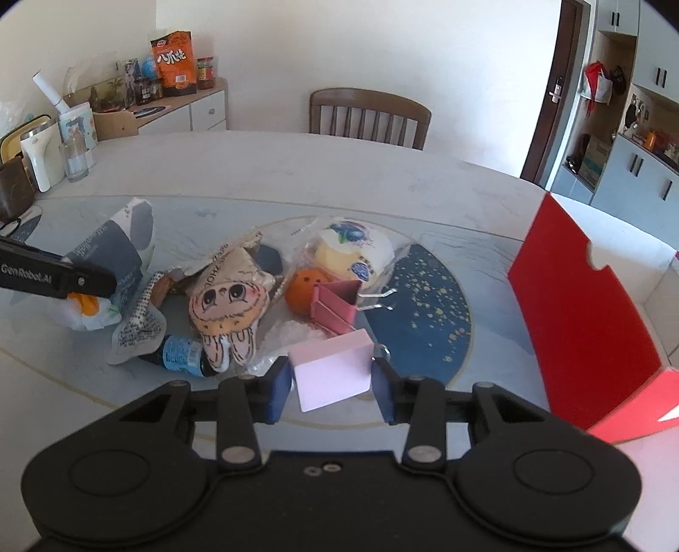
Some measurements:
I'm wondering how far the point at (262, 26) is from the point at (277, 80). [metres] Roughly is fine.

Estimated: 0.25 metres.

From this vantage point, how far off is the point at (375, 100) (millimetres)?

The depth is 1006 millimetres.

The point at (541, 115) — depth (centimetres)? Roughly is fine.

The camera is 216 centimetres from the point at (541, 115).

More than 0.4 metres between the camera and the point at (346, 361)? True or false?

false

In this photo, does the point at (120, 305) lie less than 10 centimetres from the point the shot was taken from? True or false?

false

